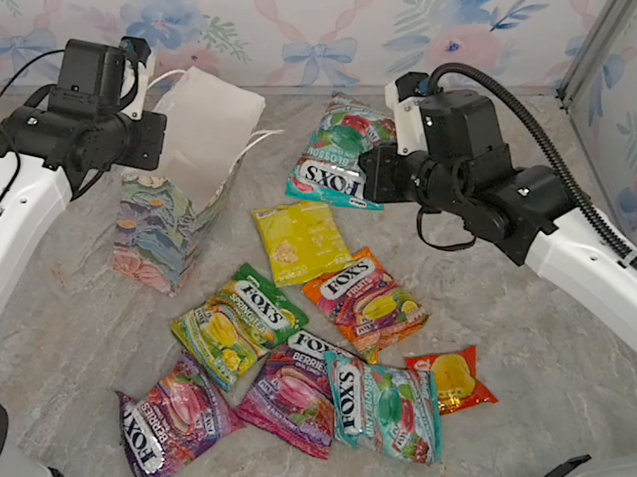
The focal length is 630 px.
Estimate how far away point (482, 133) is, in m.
0.58
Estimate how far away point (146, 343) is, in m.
0.91
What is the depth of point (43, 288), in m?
0.97
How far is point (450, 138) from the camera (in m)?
0.60
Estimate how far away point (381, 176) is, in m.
0.70
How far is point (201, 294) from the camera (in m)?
0.96
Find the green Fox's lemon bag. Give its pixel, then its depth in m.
(228, 337), 0.883 m
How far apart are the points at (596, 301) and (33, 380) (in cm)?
71.2
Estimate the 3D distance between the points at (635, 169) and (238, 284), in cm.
71.9
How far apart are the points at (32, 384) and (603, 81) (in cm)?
111.7
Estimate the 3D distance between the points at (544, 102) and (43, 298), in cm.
99.0
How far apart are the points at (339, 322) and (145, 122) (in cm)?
42.4
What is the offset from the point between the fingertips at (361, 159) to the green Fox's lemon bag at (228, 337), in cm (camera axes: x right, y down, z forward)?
-17.2, 25.1, 7.9
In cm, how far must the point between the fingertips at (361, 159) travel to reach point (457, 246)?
17.9
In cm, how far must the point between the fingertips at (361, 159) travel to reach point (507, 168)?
22.6
